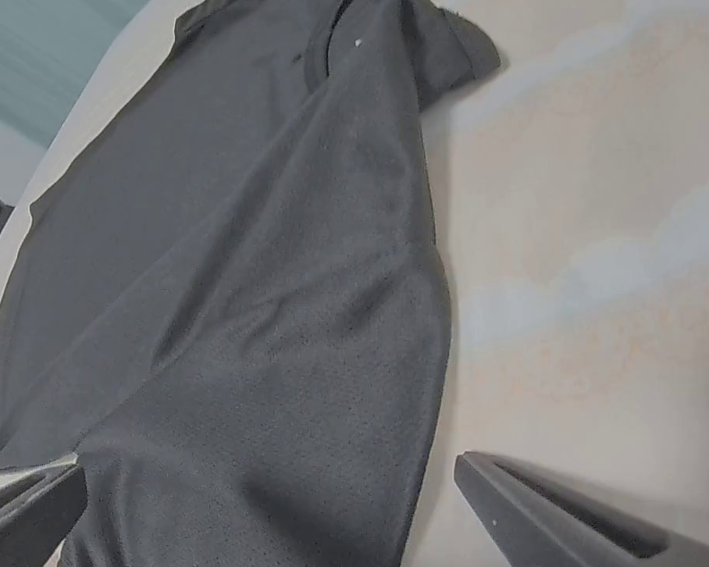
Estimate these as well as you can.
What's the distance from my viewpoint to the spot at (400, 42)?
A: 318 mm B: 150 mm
B
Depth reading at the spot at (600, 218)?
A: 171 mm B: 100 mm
B
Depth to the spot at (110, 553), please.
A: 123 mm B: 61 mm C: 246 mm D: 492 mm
A
